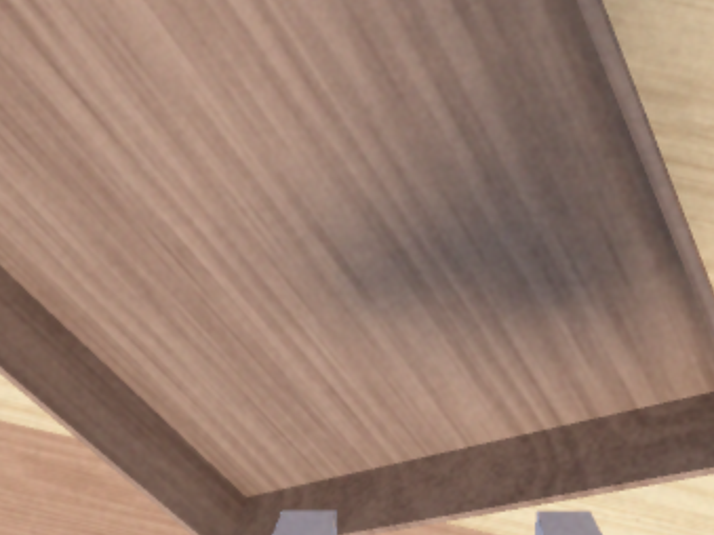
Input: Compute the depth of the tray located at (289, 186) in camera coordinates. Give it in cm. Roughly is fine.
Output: Roughly 17 centimetres
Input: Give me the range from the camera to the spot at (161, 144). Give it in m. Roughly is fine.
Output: Roughly 0.17 metres
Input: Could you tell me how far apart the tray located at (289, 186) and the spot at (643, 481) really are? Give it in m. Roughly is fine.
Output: Roughly 0.12 metres
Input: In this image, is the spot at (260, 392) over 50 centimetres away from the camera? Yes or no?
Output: No
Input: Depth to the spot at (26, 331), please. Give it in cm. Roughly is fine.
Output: Roughly 21 centimetres
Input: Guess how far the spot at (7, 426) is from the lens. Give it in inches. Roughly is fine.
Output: Roughly 11 inches
